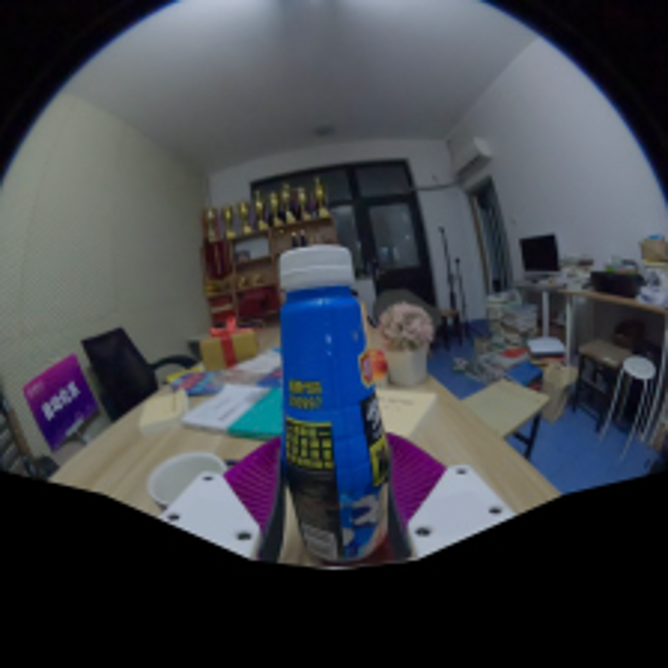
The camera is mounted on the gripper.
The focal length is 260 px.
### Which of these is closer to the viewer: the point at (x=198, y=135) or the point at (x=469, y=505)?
The point at (x=469, y=505)

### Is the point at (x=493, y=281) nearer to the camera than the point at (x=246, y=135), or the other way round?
The point at (x=246, y=135)

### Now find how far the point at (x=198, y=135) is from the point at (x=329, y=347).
3.38 m

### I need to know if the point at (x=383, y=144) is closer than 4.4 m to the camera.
Yes

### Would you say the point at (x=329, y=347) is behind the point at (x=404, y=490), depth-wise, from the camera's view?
Yes

